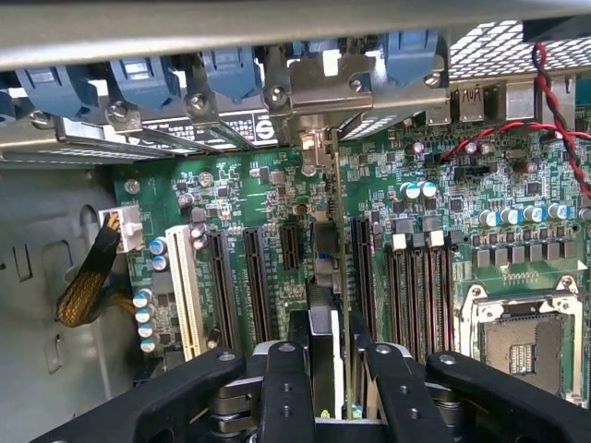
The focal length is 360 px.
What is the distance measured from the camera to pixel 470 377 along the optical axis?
9.4 centimetres

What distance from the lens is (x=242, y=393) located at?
9.7cm

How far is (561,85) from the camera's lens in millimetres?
172

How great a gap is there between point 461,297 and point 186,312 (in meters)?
0.161

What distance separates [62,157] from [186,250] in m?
0.082

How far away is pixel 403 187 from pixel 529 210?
0.242 ft

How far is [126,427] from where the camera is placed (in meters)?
0.073

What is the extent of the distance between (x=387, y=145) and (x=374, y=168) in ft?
0.048

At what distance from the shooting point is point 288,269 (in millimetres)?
208

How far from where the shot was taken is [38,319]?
0.483ft

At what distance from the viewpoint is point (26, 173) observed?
0.147m

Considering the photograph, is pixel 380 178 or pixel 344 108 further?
pixel 380 178

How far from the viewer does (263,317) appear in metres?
0.211

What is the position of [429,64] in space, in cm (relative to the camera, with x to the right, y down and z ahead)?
(3.1, -3.7, 8.2)

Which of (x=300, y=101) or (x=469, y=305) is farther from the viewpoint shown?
(x=469, y=305)

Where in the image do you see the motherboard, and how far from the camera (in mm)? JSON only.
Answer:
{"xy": [443, 232], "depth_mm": 211}

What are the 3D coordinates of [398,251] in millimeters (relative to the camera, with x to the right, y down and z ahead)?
(59, 15, 206)

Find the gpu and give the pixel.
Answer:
(322, 278)
